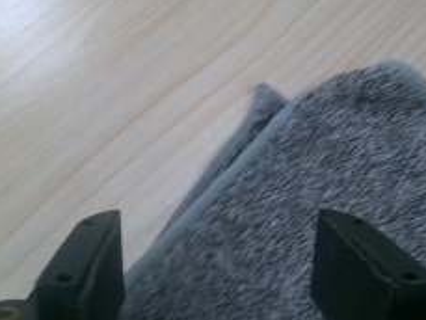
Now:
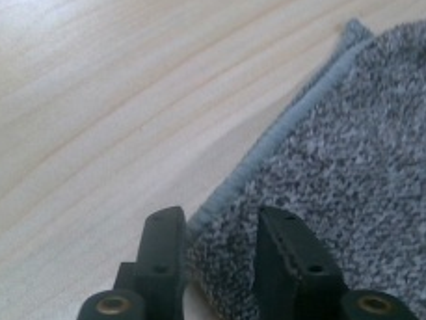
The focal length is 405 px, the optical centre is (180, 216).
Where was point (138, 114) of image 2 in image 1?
[35, 233]
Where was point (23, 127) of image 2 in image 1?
out of view
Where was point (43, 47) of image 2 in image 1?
out of view
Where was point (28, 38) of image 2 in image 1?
out of view
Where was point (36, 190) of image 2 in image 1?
out of view
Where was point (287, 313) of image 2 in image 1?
on the gripper
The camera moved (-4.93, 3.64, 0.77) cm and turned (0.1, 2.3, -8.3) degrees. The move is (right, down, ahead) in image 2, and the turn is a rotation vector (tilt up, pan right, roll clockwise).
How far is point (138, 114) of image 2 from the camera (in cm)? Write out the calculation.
In image 1: (35, 233)
Lens distortion: small
With the camera's turn undone = (35, 233) rotated by (-0.1, -2.3, 8.3) degrees = (15, 211)
Disparity in x = 15 - 138 = -123 px
Pixels from centre = 15 - 180 = -165 px
Depth = (focal length * move right - pixels from centre * move ahead) / disparity = (405 * (-4.93) - (-165) * 0.77) / (-123) = (-1996.65 - (-127.05)) / (-123) = -1869.6 / (-123) = 15.2 cm
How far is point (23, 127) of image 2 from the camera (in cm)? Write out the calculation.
In image 1: out of view, so can't triangulate
Depth ≈ 14.6 cm
